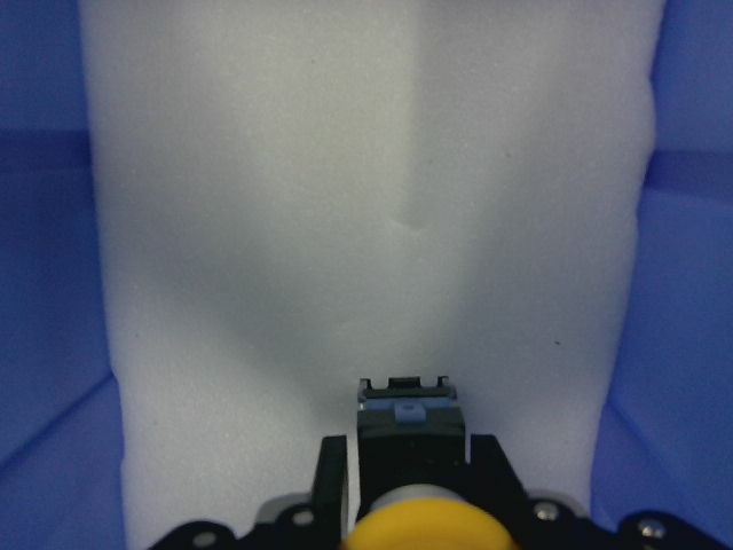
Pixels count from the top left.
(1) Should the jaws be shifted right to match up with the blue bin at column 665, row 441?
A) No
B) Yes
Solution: B) Yes
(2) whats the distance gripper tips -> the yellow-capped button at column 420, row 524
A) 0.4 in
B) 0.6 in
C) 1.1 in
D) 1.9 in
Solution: D) 1.9 in
